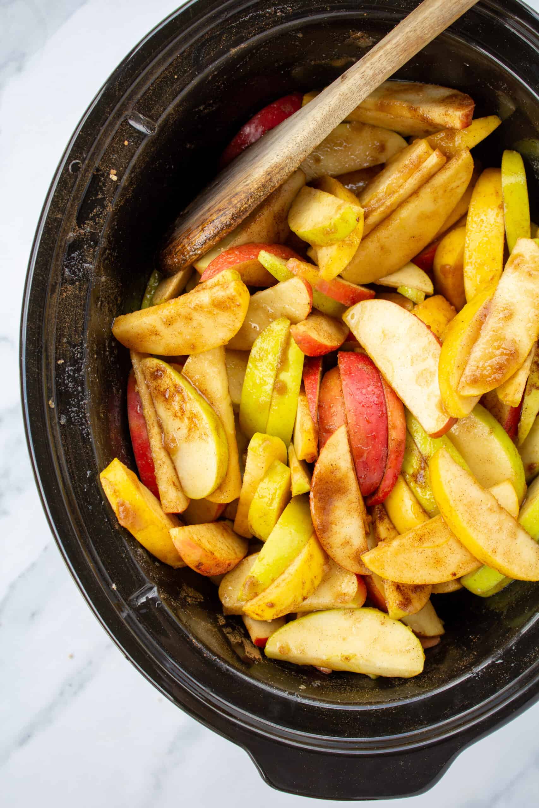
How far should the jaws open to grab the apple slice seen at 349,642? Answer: 2.7 centimeters
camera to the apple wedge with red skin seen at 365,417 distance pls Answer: 32.9 centimeters
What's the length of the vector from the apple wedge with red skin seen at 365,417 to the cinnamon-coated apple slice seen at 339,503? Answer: 4.0 centimeters
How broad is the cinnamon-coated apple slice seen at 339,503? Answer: 2.3 centimeters
